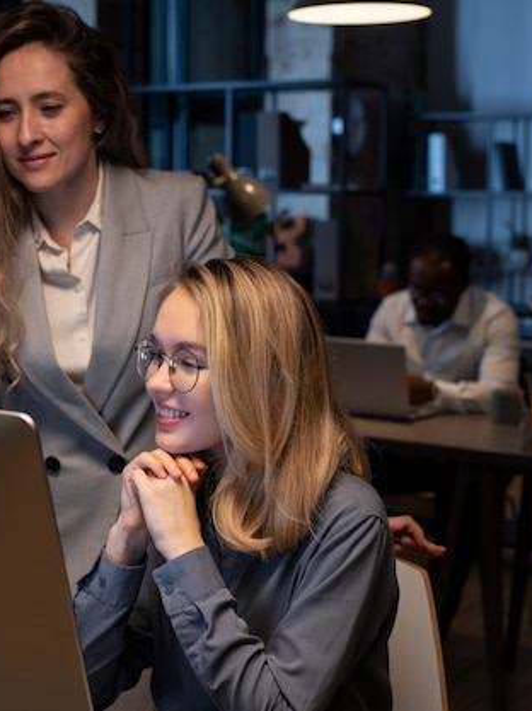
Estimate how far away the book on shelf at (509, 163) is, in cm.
879.7
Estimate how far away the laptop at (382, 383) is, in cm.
414.8
